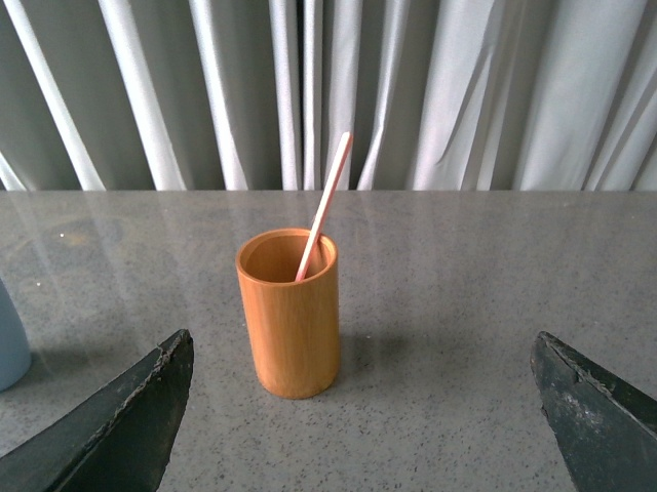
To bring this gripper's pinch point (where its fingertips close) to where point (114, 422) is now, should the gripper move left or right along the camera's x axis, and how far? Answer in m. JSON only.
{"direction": "left", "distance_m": 0.044}

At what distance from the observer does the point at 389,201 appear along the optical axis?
675 mm

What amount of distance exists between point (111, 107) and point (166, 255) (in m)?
0.32

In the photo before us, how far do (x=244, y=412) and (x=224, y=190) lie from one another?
0.46 metres

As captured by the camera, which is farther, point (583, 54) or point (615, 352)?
point (583, 54)

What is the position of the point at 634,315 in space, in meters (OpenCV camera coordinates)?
(0.335, 0.071, 0.443)

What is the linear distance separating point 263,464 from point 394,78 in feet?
1.74

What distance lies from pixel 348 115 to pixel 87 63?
42.1 centimetres

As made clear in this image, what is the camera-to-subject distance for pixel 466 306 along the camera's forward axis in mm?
459

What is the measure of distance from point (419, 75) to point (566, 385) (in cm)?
61.8

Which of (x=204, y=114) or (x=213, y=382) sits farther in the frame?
(x=204, y=114)

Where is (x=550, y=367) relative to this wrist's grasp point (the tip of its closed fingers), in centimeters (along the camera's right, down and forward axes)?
(4.3, 0.4, -0.8)

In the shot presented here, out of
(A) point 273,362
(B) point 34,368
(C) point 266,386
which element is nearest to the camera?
(A) point 273,362

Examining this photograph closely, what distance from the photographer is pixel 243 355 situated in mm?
406

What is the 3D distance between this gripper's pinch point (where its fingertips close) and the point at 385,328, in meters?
0.34

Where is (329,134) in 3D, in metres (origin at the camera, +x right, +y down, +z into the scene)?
(0.001, -0.187, 0.659)

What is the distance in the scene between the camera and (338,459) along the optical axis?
1.034 ft

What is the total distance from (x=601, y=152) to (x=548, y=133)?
93 millimetres

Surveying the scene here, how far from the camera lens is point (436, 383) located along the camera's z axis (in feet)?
1.22

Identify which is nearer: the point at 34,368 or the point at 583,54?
the point at 34,368

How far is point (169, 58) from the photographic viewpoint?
62.5 centimetres

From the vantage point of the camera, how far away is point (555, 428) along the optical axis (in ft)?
0.30

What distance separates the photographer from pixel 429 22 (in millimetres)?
578

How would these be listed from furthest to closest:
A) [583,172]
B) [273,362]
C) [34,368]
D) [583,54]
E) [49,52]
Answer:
[583,172]
[49,52]
[583,54]
[34,368]
[273,362]

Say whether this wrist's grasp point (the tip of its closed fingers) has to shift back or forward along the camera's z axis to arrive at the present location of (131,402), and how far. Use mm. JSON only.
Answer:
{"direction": "back", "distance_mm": 28}

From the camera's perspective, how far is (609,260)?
52.8 centimetres

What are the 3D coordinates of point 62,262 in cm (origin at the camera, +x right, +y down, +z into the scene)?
(-35.9, 1.7, 54.6)
